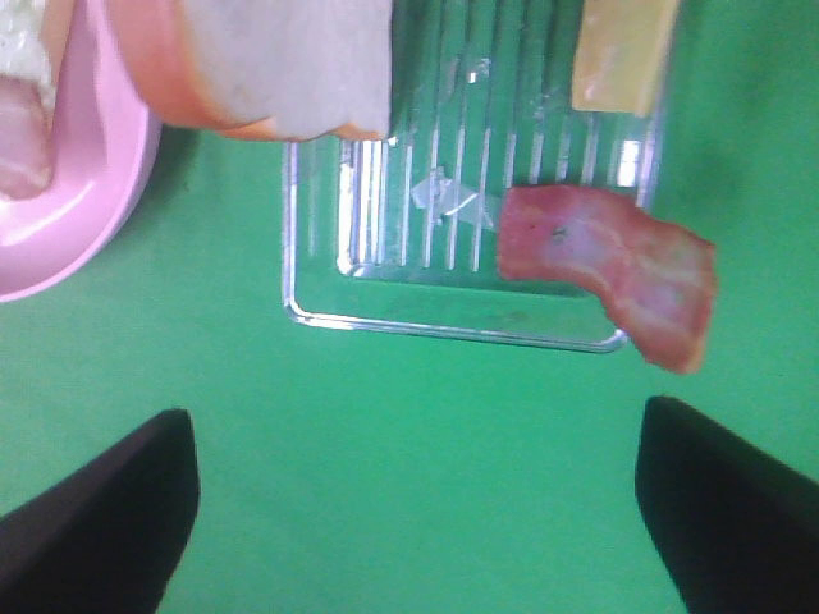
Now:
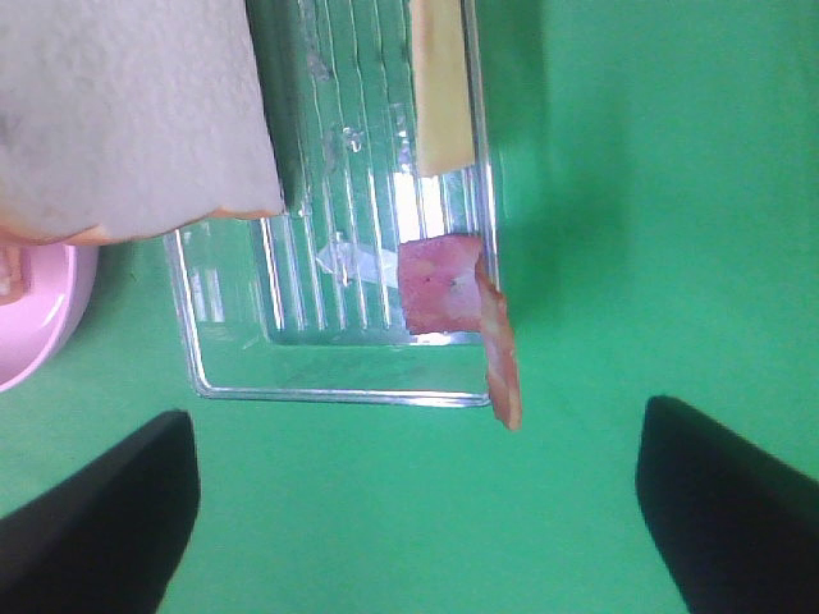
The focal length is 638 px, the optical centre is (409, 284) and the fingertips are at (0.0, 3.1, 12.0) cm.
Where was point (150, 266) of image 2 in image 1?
[208, 177]
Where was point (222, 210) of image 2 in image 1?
[350, 124]
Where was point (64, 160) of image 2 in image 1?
[260, 34]
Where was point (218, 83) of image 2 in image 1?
out of view
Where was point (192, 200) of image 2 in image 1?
[335, 107]
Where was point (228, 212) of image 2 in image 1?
[354, 128]
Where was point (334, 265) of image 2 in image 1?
[430, 200]
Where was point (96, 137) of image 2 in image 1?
[285, 14]
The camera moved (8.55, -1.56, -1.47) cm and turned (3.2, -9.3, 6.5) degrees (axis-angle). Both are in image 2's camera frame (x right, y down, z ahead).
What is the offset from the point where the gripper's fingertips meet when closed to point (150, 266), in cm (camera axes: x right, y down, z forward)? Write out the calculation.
In image 1: (208, 177)
Lens distortion: small
Corrected for the turn = (208, 177) rotated by (-3.2, 9.3, -6.5) degrees = (310, 233)
Parallax in x = 310 − 150 = 160 px
Pixels from centre = 310 − 409 = -99 px
Depth = (focal length × move right − pixels from centre × move ahead) ÷ parallax = (638 × 8.55 − (-99) × (-1.47)) ÷ 160 = (5454.9 − 145.53) ÷ 160 = 5309.37 ÷ 160 = 33.2 cm
Right of the camera = (x − centre x) × depth ÷ focal length = (150 − 409) × 33.2 ÷ 638 = -13.5 cm
Down from the camera = (y − centre y) × depth ÷ focal length = (266 − 284) × 33.2 ÷ 638 = -0.9 cm
From the fingertips = (right, down, depth) − fingertips = (-13.5, -0.9, 33.2) − (0.0, 3.1, 12.0) = (-13.5, -4.0, 21.2) cm
Would closing now pinch that exact spot? no
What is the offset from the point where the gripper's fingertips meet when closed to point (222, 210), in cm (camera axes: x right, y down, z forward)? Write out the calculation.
In image 1: (350, 124)
Lens distortion: small
Corrected for the turn = (350, 124) rotated by (-3.2, 9.3, -6.5) degrees = (438, 164)
Parallax in x = 438 − 222 = 216 px
Pixels from centre = 438 − 409 = 29 px
Depth = (focal length × move right − pixels from centre × move ahead) ÷ parallax = (638 × 8.55 − 29 × (-1.47)) ÷ 216 = (5454.9 − (-42.63)) ÷ 216 = 5497.53 ÷ 216 = 25.5 cm
Right of the camera = (x − centre x) × depth ÷ focal length = (222 − 409) × 25.5 ÷ 638 = -7.5 cm
Down from the camera = (y − centre y) × depth ÷ focal length = (210 − 284) × 25.5 ÷ 638 = -3.0 cm
From the fingertips = (right, down, depth) − fingertips = (-7.5, -3.0, 25.5) − (0.0, 3.1, 12.0) = (-7.5, -6.1, 13.5) cm
Would closing now pinch that exact spot? no
